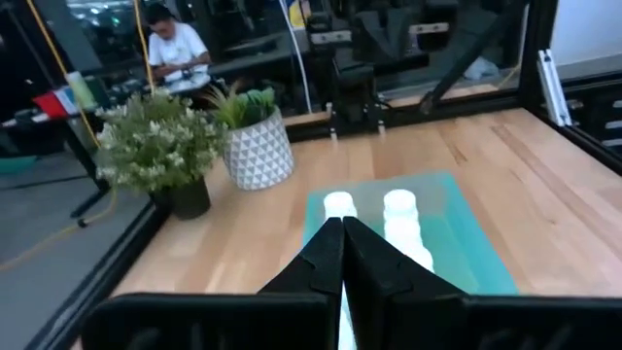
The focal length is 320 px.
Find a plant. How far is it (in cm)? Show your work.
Location: (160, 137)
Edge pixels: (161, 91), (161, 189)
Size in the image = 189 - 91 = 98 px
True size: about 14.7 cm
Depth = focal length * true size / size in the image = 320 * 14.7 / 98 = 48.0 cm
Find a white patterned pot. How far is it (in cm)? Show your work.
Location: (258, 157)
Edge pixels: (227, 169), (288, 141)
Size in the image = sqrt((288 - 227)^2 + (169 - 141)^2) = 67 px
True size: about 12.7 cm
Depth = focal length * true size / size in the image = 320 * 12.7 / 67 = 60.7 cm
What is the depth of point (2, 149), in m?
3.98
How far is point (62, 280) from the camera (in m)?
1.95
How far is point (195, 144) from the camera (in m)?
0.49
